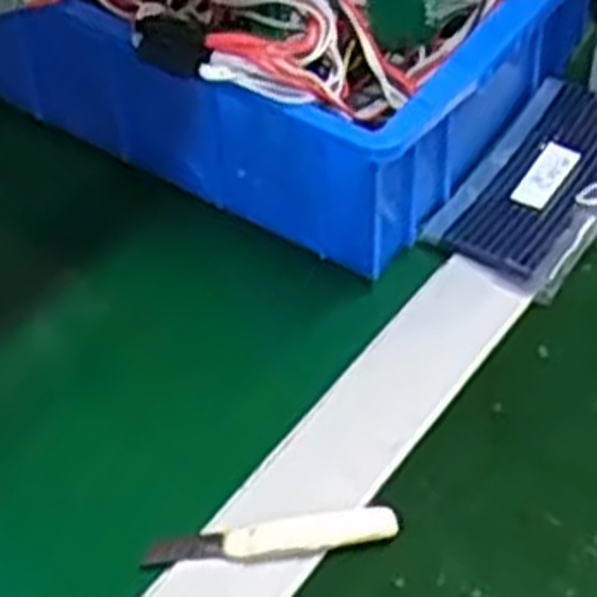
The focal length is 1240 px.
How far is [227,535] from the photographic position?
0.44 metres

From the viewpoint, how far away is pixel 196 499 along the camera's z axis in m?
0.69

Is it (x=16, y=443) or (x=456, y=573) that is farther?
(x=16, y=443)

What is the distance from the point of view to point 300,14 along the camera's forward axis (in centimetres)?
50.1

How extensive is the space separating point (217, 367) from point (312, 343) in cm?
6.3

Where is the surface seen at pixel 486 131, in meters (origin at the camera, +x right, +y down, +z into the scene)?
(0.084, -0.075, 0.557)

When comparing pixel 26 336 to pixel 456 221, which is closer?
pixel 456 221

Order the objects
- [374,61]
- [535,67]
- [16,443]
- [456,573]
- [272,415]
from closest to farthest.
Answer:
[456,573] → [374,61] → [535,67] → [272,415] → [16,443]

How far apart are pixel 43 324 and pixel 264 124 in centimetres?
24.2

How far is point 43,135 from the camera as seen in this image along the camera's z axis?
0.61 m

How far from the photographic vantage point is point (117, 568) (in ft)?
2.39

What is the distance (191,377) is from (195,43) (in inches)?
8.98

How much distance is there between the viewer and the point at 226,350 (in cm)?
63.3

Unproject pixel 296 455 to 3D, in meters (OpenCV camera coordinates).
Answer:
(-0.001, 0.057, 0.460)

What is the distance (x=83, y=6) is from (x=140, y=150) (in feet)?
0.24

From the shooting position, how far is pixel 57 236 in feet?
2.11

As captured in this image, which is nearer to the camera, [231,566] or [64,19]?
[231,566]

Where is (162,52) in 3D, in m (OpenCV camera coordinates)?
(-0.053, -0.096, 0.480)

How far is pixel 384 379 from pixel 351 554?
0.246ft

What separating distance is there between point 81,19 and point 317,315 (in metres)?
0.18

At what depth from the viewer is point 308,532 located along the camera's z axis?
0.43 m

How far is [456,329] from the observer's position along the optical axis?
49.6 cm

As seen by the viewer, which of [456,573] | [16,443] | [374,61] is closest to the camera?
[456,573]
